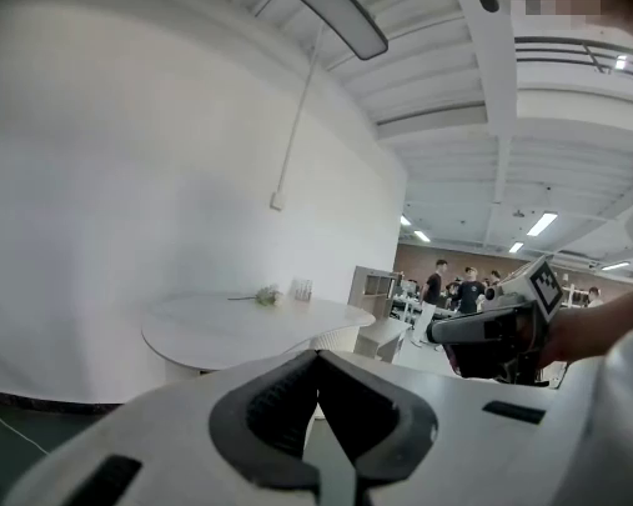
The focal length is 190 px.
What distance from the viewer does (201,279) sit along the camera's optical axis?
2.863ft

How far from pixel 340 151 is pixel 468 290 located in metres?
3.447

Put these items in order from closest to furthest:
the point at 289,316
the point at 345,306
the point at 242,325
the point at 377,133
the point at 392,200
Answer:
the point at 242,325, the point at 289,316, the point at 345,306, the point at 377,133, the point at 392,200

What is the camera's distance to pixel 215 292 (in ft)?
3.055

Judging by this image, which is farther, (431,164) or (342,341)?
(431,164)

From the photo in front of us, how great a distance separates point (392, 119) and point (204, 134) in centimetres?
192.0

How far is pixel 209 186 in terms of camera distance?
2.768 feet

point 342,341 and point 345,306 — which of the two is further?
point 345,306

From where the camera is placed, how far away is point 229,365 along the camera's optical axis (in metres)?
0.404

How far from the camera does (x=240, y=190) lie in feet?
3.172

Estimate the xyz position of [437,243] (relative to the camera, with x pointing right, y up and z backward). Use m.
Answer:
(3.709, 0.324, -5.199)

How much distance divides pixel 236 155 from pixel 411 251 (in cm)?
569.0

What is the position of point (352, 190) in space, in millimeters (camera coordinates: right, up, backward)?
(337, 584, -1694)

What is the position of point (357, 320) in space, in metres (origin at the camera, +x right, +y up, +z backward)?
(0.236, -0.385, -1.023)

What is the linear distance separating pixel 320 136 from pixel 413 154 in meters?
1.684

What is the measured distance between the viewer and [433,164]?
232.9 cm

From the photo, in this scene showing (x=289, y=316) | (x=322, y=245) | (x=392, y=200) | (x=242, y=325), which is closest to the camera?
(x=242, y=325)

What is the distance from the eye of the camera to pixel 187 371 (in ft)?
1.436

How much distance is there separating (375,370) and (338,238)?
5.175 ft

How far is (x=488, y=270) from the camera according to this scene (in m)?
4.417

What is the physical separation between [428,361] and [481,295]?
1.607 meters

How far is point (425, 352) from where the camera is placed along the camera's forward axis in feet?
9.753

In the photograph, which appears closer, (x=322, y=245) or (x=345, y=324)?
(x=345, y=324)
